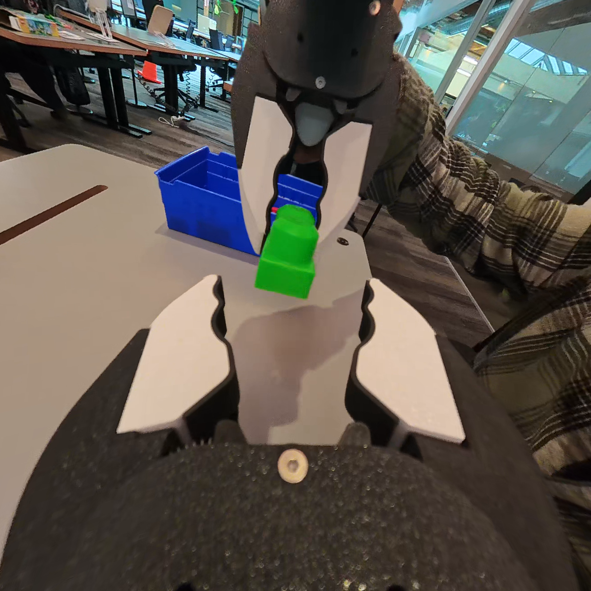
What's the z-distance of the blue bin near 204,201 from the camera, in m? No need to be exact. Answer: Approximately 0.4 metres
